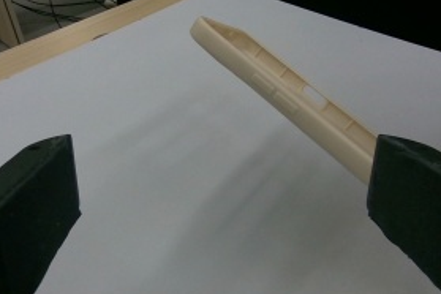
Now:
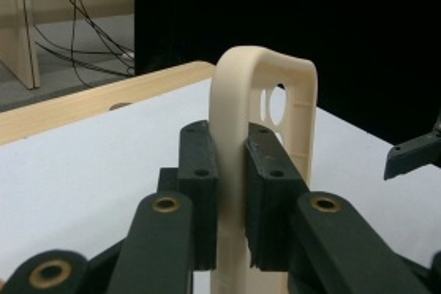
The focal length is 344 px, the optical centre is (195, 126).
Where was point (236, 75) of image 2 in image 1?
moved
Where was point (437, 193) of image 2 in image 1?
[433, 73]
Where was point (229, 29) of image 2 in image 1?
out of view
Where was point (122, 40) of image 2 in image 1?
out of view
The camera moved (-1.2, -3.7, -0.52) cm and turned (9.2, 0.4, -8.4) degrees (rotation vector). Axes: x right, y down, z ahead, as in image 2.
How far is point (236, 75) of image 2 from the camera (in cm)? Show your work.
Match in image 1: it moved, so can't triangulate
Estimated depth ≈ 9.6 cm
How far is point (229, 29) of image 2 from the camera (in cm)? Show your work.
Match in image 1: out of view, so can't triangulate
Estimated depth ≈ 131.6 cm
